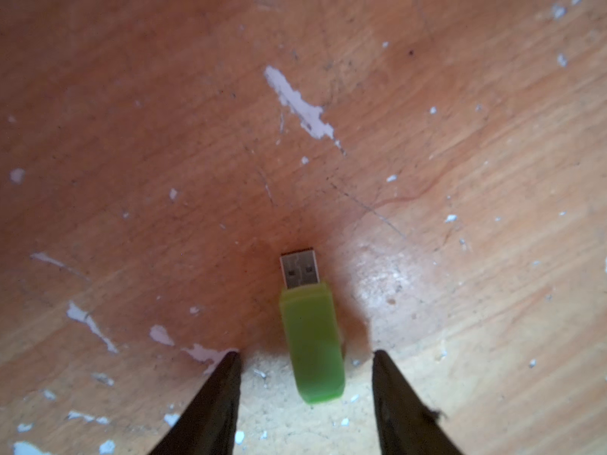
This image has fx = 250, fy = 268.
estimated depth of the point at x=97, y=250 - 85 mm.
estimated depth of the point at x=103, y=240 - 85 mm.
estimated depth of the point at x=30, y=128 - 76 mm.
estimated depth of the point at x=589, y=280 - 103 mm.
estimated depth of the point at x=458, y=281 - 98 mm.
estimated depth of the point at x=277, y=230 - 89 mm.
